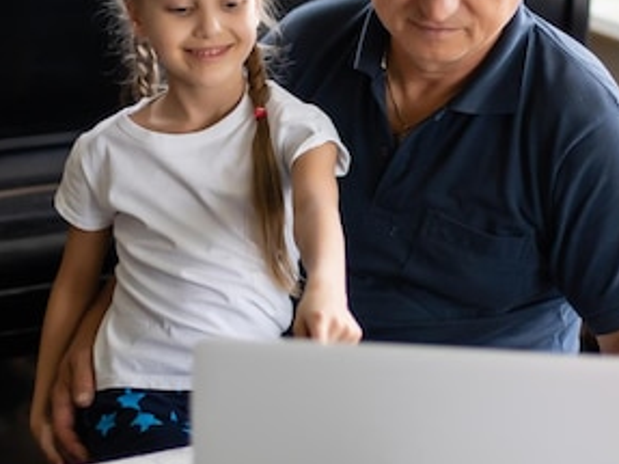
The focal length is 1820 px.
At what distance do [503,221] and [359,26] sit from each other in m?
0.34

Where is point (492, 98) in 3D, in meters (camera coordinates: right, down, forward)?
(0.21, -0.15, 2.10)

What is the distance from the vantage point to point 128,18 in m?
2.20

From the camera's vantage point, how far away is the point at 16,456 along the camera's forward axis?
2834mm

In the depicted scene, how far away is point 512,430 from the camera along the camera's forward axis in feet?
4.66

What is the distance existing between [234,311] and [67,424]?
255 millimetres

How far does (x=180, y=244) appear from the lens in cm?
216

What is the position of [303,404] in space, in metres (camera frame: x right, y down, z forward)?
(0.00, 0.13, 1.42)

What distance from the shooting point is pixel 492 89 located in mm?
2106

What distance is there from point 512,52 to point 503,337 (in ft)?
1.11

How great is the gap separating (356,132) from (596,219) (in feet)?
1.06

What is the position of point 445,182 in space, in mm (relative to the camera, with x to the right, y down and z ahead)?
(158, -58, 2120)

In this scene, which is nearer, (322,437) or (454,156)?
(322,437)

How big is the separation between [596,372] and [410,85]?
0.86 metres

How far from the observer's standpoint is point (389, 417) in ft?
4.67

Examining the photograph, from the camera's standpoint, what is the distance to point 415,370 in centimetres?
141

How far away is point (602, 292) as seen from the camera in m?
2.02

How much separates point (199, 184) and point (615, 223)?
0.49 meters

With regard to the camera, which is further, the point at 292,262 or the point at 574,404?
the point at 292,262

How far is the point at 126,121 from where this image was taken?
7.16 ft

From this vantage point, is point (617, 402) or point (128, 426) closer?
point (617, 402)
